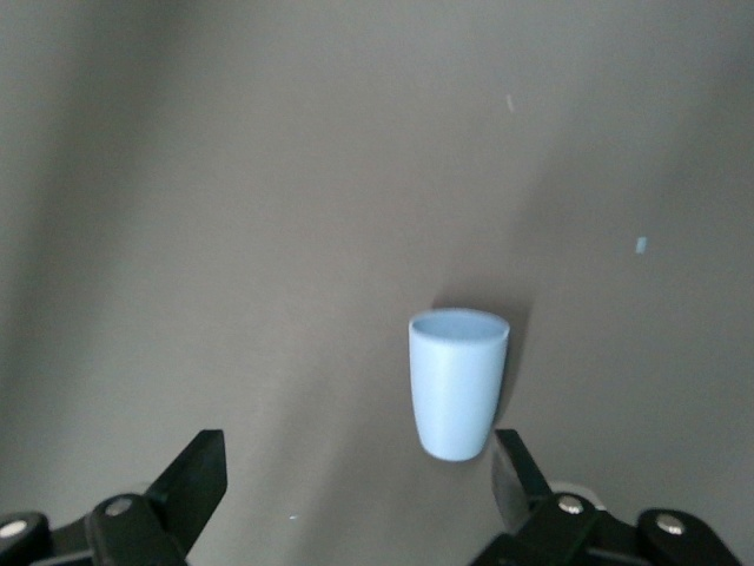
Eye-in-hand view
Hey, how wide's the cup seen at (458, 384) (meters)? About 0.074 m
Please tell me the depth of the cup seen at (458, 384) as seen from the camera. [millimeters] About 354 mm
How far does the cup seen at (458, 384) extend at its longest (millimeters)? About 132 mm
